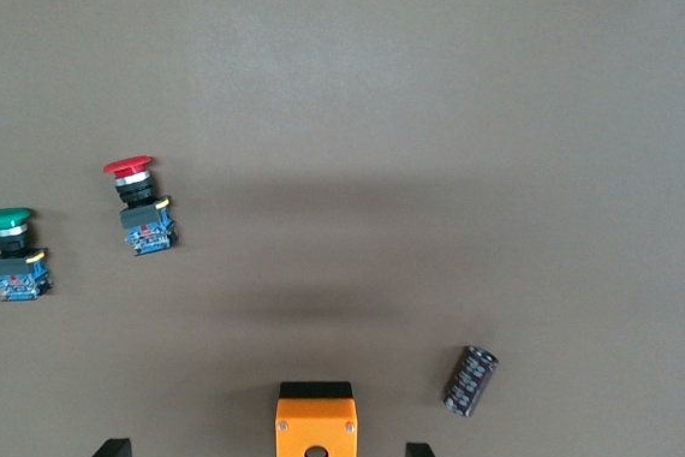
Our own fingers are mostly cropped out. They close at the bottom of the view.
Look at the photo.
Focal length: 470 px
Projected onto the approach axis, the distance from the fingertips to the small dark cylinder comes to 0.265 metres.
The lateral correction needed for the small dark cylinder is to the right.
